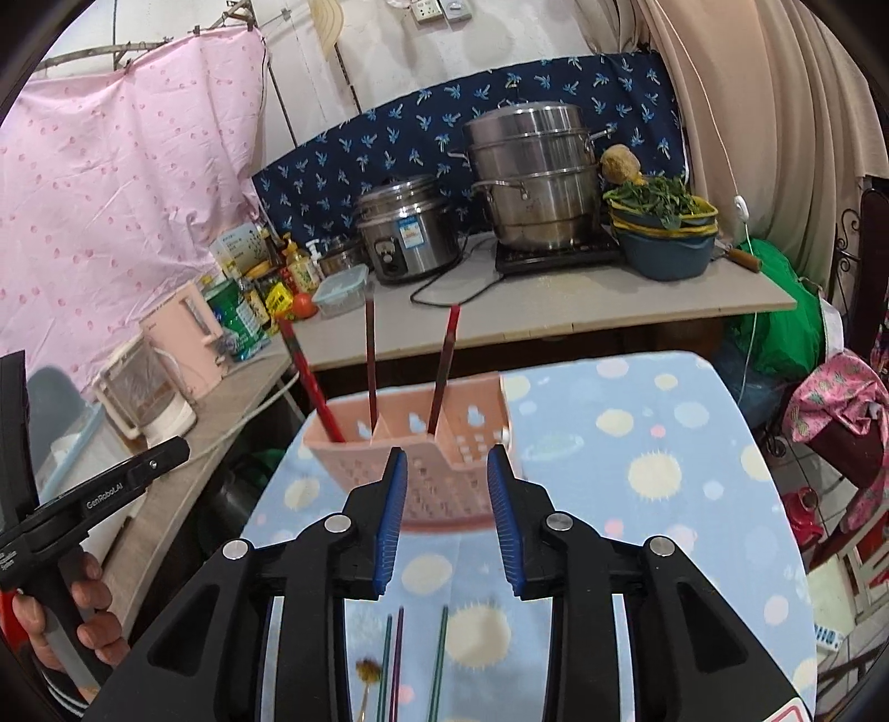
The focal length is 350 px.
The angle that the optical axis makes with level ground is 31 deg.
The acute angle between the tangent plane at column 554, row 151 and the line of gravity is 4 deg.
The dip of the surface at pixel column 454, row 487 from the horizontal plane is 89 deg.
